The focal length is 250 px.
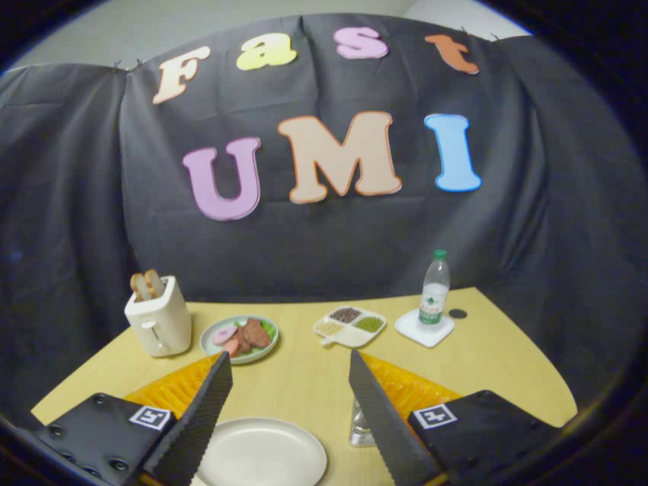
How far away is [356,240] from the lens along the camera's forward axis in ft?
2.509

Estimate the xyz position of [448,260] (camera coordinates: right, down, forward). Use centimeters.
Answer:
(40.5, 6.0, 73.9)

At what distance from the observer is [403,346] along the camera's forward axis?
505 mm

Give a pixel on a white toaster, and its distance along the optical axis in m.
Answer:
[158, 321], 0.458 m

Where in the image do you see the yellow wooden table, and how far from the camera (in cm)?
(300, 378), 43.4 cm

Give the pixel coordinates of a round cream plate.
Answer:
(261,459)

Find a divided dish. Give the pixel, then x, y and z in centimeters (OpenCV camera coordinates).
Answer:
(349,326), at (6.7, 23.8, 59.2)

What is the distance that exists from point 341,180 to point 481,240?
1.648 feet

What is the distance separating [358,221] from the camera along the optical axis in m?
0.746

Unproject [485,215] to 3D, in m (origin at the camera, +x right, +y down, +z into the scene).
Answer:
(0.525, -0.110, 0.682)

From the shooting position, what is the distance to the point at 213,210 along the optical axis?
76.4 centimetres

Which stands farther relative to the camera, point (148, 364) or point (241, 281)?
point (241, 281)

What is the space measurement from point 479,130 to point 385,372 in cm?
87.4

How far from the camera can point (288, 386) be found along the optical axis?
0.410 m

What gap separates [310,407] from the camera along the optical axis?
35.2 cm

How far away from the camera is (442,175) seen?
681 millimetres

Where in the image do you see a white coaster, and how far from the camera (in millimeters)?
(424, 328), 538 millimeters

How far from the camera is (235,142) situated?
698 millimetres

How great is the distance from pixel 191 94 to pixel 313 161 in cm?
56.2

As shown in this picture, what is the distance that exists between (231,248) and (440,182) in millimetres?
719

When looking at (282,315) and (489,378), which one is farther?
(282,315)

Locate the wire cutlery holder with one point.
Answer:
(361, 430)

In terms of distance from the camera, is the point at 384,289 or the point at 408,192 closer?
the point at 408,192
